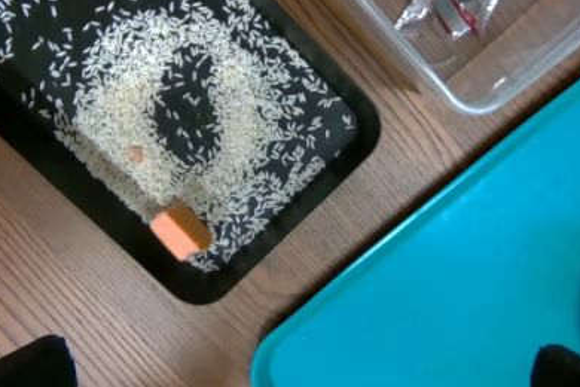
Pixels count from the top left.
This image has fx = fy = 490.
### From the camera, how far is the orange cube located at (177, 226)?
0.322m.

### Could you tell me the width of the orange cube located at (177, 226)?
0.036m.

